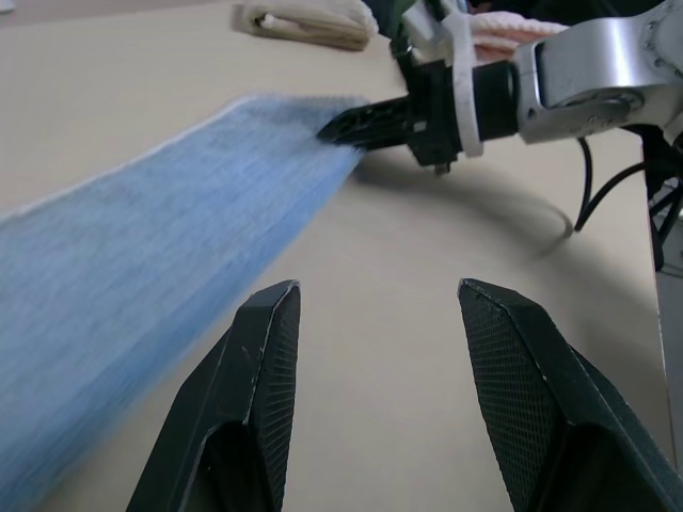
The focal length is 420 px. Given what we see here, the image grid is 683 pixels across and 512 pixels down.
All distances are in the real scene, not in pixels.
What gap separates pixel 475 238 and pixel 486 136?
0.065 metres

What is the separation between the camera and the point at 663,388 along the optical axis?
0.685ft

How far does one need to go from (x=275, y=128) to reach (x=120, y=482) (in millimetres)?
244

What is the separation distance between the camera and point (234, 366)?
67 millimetres

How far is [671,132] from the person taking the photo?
0.240 meters

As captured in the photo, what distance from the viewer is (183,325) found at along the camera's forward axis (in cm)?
17.0

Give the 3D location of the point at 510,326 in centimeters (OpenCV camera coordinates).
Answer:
(3.0, 1.2, 7.4)

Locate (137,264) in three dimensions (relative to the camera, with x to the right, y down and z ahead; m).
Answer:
(-0.093, 0.003, 0.188)

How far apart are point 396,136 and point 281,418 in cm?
23.5

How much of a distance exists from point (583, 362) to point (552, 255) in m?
0.232

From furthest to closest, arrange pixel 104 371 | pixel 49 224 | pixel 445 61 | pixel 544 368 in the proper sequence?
1. pixel 445 61
2. pixel 49 224
3. pixel 104 371
4. pixel 544 368

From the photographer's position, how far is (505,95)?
9.69 inches

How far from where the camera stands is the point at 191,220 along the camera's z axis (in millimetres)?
217

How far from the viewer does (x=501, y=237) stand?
10.98 inches

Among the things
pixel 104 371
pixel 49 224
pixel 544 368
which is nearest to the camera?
pixel 544 368

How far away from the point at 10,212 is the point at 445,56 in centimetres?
26.2

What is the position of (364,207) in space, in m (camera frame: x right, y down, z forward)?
(0.014, -0.033, 0.271)

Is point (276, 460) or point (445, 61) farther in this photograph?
point (445, 61)

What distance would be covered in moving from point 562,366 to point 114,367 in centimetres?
14.6

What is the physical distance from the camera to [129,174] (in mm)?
240

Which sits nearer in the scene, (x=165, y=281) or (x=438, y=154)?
(x=165, y=281)

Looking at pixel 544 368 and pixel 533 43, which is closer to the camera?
pixel 544 368

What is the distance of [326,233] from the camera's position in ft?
0.792
